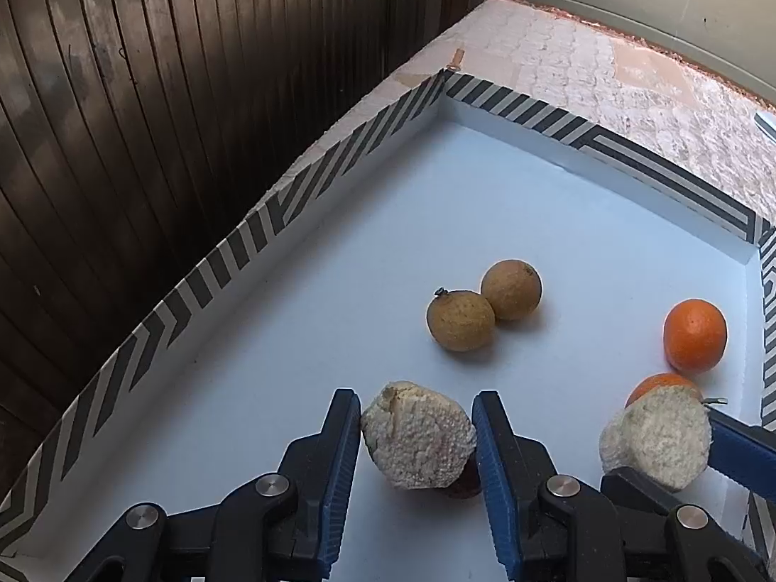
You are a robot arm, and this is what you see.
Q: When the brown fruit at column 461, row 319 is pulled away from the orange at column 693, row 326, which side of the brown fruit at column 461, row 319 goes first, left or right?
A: Left
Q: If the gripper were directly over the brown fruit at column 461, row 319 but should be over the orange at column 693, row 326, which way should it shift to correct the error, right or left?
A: Right
